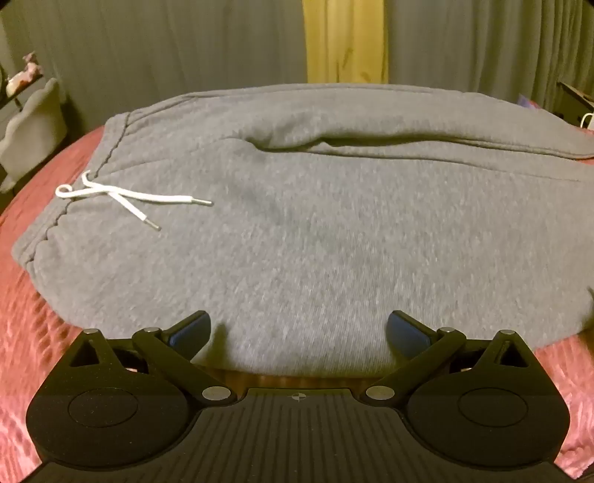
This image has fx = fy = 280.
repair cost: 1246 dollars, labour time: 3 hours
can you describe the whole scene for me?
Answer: a grey garment with a white drawstring is spread over a textured reddish-pink cover, and a black two-fingered gripper sits at the bottom of the view. behind it are grey curtains with a yellow strip between them. there's a pale chair-like thing on the left and a few partly visible items at the right edge.
Compute the norm of the vector from the grey pants at (x=297, y=230) to the surface at (x=389, y=126).
Answer: Best guess: 16.3 centimeters.
Could you work out the distance between the white drawstring at (x=131, y=207) and the surface at (x=179, y=247)?
Answer: Close to 8.6 centimeters.
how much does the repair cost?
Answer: the repair costs 1246 dollars.
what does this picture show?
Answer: a grey piece of clothing with a white drawstring is laid out on a reddish-pink cover, with a black gripper in front of it.
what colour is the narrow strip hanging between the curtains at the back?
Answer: yellow
